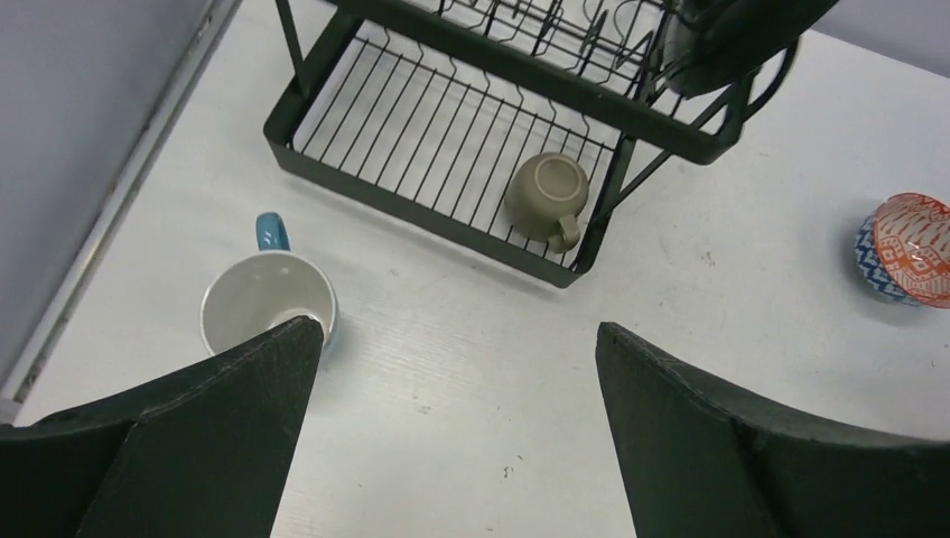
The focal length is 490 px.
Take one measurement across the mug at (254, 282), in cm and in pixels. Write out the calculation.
Physical span ≈ 7.1 cm
Edge pixels: (211, 284), (328, 279)
Span in the image = √((328 − 211)² + (284 − 279)²) = 117 px
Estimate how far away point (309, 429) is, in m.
0.381
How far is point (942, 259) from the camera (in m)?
0.487
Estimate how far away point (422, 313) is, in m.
0.421
